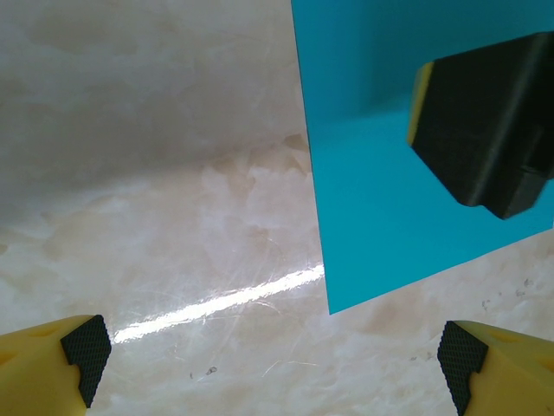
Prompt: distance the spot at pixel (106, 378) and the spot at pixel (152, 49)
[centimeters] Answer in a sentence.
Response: A straight line from the spot at pixel (106, 378) to the spot at pixel (152, 49) would be 14.4 centimeters long.

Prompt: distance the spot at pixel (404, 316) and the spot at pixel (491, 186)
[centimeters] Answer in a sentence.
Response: A straight line from the spot at pixel (404, 316) to the spot at pixel (491, 186) would be 11.9 centimeters long.

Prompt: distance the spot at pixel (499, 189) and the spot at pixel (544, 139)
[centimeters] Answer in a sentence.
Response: A straight line from the spot at pixel (499, 189) to the spot at pixel (544, 139) would be 2.1 centimeters long.

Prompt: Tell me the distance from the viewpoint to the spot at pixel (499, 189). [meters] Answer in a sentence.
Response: From where the picture was taken, the spot at pixel (499, 189) is about 0.122 meters away.

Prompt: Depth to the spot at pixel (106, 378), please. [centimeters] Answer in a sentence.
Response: In this image, the depth of the spot at pixel (106, 378) is roughly 15.3 centimeters.

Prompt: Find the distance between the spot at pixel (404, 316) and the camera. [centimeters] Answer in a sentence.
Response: The spot at pixel (404, 316) lies at roughly 21.5 centimeters from the camera.

